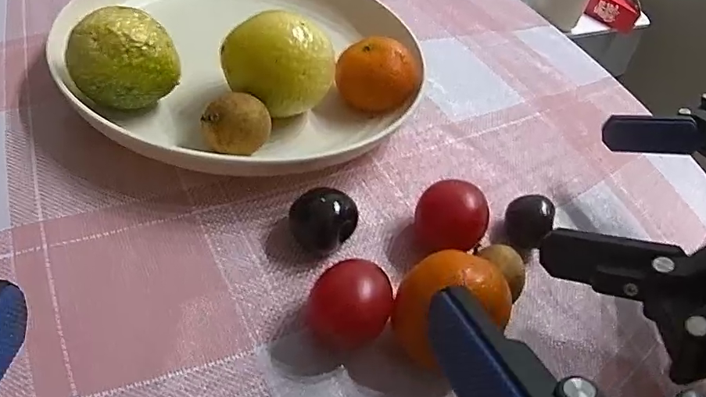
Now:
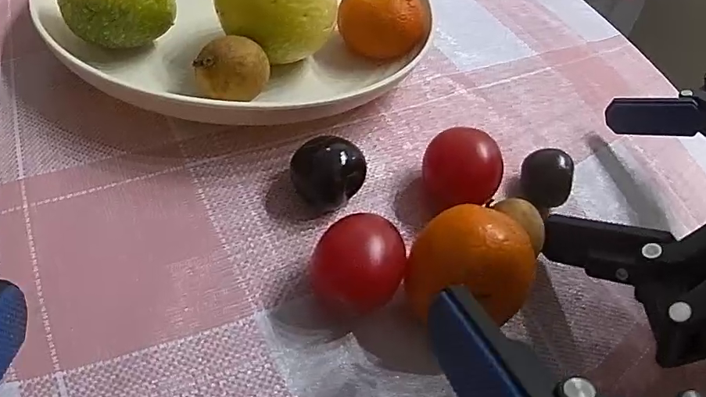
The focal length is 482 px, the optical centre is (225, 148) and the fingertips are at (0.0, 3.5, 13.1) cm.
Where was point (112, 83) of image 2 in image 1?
[124, 135]
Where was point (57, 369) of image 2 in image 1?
[75, 394]
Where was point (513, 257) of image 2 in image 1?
[488, 298]
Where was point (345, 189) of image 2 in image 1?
[338, 235]
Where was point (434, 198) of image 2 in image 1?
[422, 243]
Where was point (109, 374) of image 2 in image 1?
out of view
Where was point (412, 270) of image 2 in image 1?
[398, 310]
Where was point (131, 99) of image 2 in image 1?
[142, 150]
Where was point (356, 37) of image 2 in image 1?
[351, 92]
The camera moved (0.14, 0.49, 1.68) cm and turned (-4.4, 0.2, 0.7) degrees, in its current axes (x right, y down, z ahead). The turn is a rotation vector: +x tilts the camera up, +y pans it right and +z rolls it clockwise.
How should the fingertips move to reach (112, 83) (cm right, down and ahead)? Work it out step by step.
Same point in image 1: (124, 135)
Lens distortion: too large to triangulate
Depth by eye ≈ 17.1 cm
Right of the camera = (x − centre x) × depth ÷ focal length = (112 − 225) × 17.1 ÷ 482 = -4.0 cm
Down from the camera = (y − centre y) × depth ÷ focal length = (83 − 148) × 17.1 ÷ 482 = -2.3 cm
From the fingertips = (right, down, depth) − fingertips = (-4.0, -2.3, 17.1) − (0.0, 3.5, 13.1) = (-4.0, -5.8, 4.0) cm
Between the fingers? no
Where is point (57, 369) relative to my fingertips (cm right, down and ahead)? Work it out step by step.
Same point in image 1: (75, 394)
Lens distortion: large, but it has little effect on this depth
Corrected for the turn = (75, 394) rotated by (4.4, -0.2, -0.7) degrees = (81, 351)
Shift in x = 81 − 57 = 24 px
Pixels from centre = 81 − 225 = -144 px
Depth = (focal length × move right − pixels from centre × move ahead) ÷ shift = (482 × 0.14 − (-144) × 1.68) ÷ 24 = (67.48 − (-241.92)) ÷ 24 = 309.4 ÷ 24 = 12.9 cm
Right of the camera ≈ -5.1 cm
Down from the camera ≈ 6.7 cm
From the fingertips = (right, down, depth) − fingertips = (-5.1, 6.7, 12.9) − (0.0, 3.5, 13.1) = (-5.1, 3.2, -0.2) cm
Between the fingers? no
